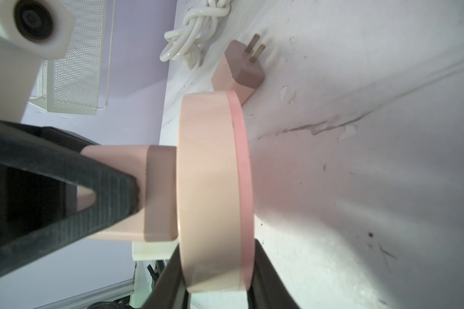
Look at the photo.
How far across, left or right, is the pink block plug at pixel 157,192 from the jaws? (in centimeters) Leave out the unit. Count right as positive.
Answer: -2.9
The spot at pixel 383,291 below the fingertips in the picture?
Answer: yes
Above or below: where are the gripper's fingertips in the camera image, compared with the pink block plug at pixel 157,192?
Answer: below
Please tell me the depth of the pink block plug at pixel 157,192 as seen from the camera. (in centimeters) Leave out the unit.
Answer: 8.3
